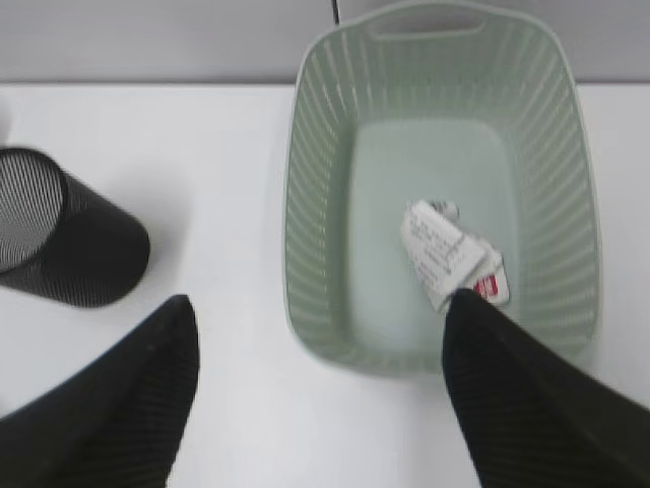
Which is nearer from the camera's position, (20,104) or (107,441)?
(107,441)

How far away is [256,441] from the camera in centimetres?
30.4

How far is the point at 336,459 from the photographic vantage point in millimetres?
295

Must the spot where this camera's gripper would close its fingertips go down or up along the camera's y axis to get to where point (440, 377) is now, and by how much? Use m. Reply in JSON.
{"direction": "down", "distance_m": 0.043}

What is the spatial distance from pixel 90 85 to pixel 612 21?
1.229ft

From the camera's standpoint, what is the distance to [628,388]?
0.286 metres

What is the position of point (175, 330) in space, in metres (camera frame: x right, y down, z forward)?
(-0.031, 0.022, 0.103)

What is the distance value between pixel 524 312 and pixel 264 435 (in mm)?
172

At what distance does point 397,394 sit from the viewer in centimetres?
30.1

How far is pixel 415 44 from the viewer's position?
11.72 inches

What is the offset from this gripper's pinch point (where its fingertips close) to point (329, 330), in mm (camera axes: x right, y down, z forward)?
(3, 37, 175)

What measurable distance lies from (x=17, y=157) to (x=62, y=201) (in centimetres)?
4.5

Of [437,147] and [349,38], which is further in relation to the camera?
[437,147]

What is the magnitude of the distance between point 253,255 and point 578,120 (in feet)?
0.692

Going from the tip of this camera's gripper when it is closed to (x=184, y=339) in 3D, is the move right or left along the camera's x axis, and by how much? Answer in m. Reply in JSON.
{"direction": "left", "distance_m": 0.030}

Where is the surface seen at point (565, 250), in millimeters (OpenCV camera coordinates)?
(126, 13, 266)

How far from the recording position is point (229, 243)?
34.5cm

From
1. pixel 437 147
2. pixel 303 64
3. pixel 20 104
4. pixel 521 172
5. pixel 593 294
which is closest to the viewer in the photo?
pixel 593 294

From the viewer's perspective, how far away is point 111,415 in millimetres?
76

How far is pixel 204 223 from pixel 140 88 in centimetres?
13.0

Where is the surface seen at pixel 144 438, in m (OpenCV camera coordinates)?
(-0.032, 0.038, 0.090)

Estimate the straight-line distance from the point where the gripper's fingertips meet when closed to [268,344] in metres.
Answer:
0.209

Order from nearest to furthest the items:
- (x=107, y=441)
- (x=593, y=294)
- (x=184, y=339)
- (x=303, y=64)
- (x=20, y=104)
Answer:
1. (x=107, y=441)
2. (x=184, y=339)
3. (x=593, y=294)
4. (x=303, y=64)
5. (x=20, y=104)

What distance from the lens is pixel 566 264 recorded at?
26.3 centimetres

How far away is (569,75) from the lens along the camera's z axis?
0.265m

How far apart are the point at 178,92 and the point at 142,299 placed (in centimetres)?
16.2

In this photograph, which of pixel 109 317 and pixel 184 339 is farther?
pixel 109 317
